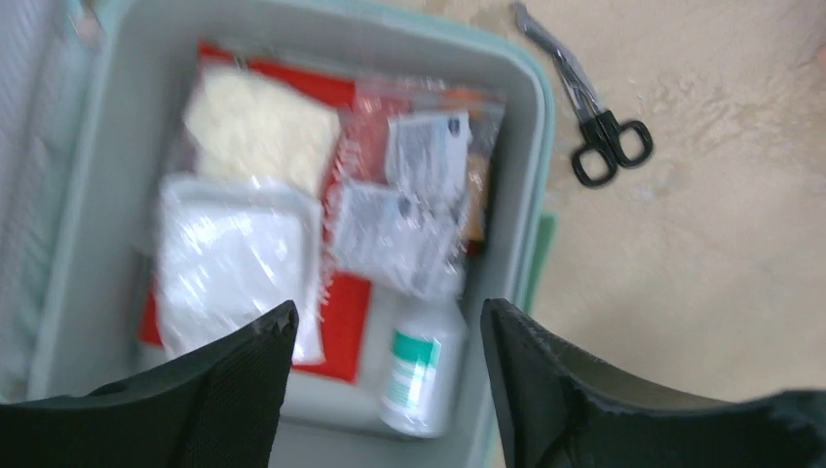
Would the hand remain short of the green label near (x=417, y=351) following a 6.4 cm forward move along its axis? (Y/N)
N
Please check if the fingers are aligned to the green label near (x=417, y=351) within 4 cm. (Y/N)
N
